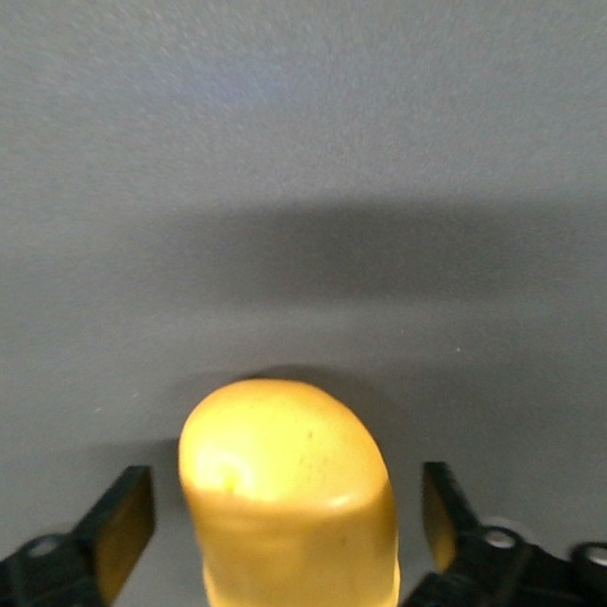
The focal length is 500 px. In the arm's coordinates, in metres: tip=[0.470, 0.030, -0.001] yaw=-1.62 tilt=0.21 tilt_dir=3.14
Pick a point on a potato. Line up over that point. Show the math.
Potato: pixel (289, 492)
Going straight down, the gripper lands at: (289, 499)
Gap right in the image: about 0.004 m
Gap up in the image: about 0.030 m
Image right, in the arm's axes = (cos(yaw), sin(yaw)) = (cos(-1.62), sin(-1.62)) = (-0.049, -0.999)
Image up, in the arm's axes = (-sin(yaw), cos(yaw)) = (0.999, -0.049)
Move = gap right * image right + gap up * image up = 0.004 * (-0.049, -0.999) + 0.030 * (0.999, -0.049) = (0.030, -0.005) m
New position = tip + move = (0.470, 0.030) + (0.030, -0.005) = (0.500, 0.025) m
Distance to move = sqrt(0.030^2 + (-0.005)^2) = 0.030 m
Lined up to begin with (within 0.02 m)? 0.030 >= 0.02, so no
